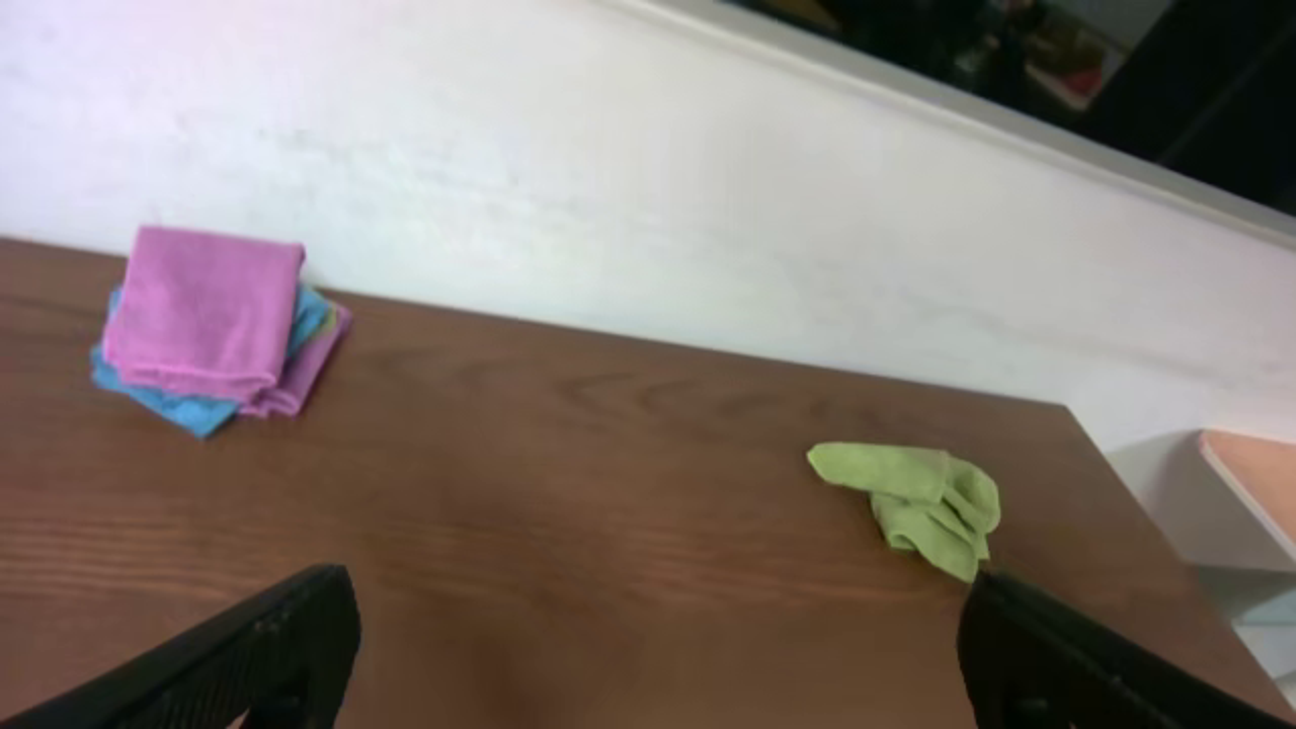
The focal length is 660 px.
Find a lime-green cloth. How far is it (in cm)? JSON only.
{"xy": [934, 495], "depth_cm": 76.6}
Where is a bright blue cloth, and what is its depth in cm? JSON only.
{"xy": [199, 414], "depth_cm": 52.8}
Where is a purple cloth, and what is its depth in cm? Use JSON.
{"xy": [195, 335], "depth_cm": 50.3}
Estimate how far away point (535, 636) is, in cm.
53.6
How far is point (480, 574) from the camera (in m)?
0.556
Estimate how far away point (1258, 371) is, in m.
1.127
